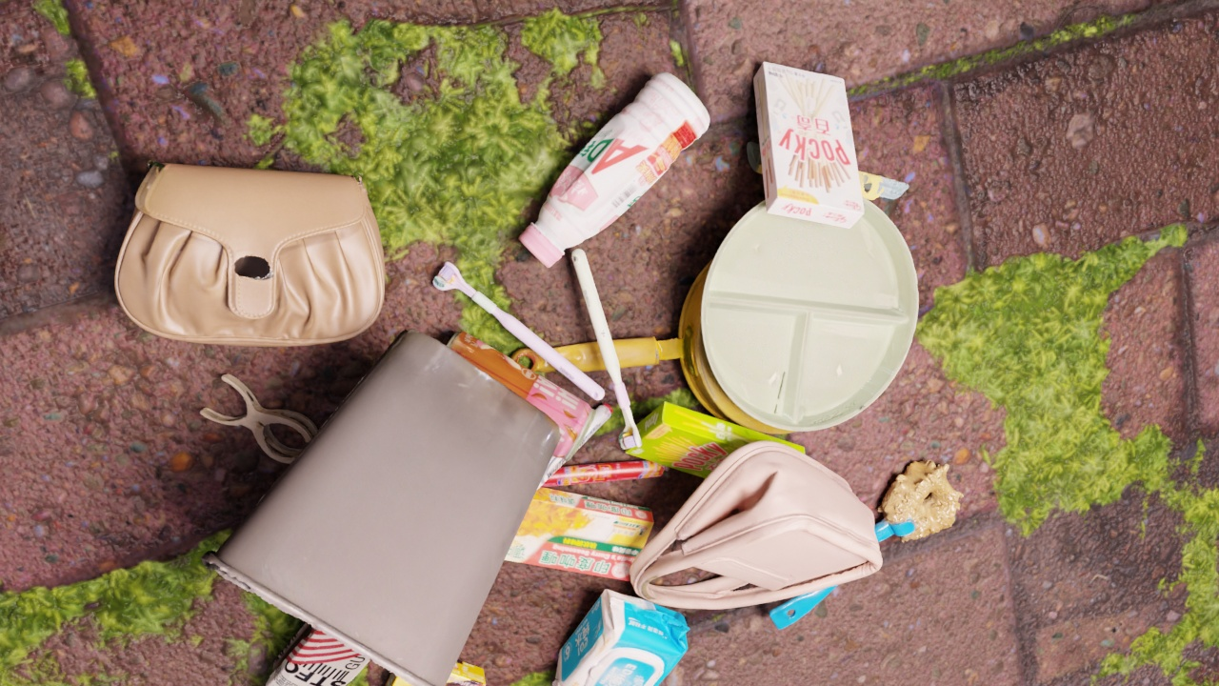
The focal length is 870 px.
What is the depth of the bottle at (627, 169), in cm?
78.3
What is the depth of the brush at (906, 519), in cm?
93.1
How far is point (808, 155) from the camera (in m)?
0.776
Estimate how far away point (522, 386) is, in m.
0.766
